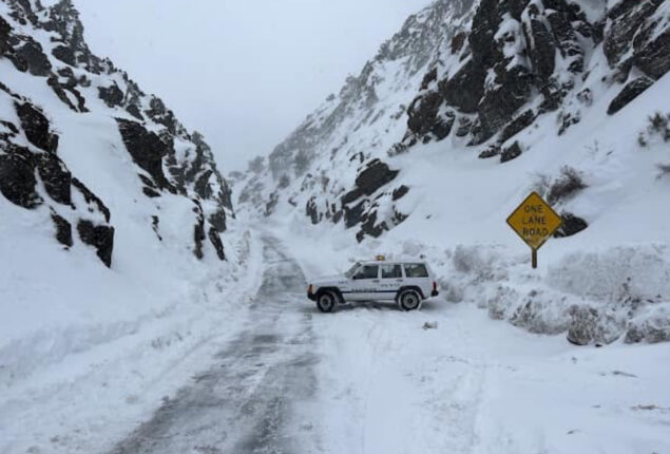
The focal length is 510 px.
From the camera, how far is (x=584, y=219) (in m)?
16.1

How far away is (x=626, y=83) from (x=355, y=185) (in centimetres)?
2514

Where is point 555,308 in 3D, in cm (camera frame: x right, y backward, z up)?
(437, -1001, -162)

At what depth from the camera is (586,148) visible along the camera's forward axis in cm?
1939

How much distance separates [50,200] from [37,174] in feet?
2.47

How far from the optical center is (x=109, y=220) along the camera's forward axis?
16.7 metres

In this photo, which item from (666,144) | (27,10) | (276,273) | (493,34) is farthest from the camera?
(27,10)

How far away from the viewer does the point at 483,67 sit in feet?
110

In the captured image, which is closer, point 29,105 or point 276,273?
point 29,105

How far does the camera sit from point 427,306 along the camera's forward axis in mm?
16062

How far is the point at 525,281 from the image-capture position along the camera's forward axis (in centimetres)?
1214

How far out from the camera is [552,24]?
2786 centimetres

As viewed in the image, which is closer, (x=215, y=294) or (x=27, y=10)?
(x=215, y=294)

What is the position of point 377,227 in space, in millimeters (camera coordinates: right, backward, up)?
(2868, -34344, -36)

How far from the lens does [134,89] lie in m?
70.0

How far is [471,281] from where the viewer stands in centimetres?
1538

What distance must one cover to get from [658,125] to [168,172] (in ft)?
108

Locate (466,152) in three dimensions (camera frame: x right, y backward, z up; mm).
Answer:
(8497, -32562, 4792)

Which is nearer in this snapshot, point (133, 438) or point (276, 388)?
point (133, 438)

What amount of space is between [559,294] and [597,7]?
972 inches

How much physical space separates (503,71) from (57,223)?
26.2 metres

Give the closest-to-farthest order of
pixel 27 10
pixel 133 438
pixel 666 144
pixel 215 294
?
pixel 133 438
pixel 666 144
pixel 215 294
pixel 27 10

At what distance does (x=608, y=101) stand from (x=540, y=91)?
6.32 m
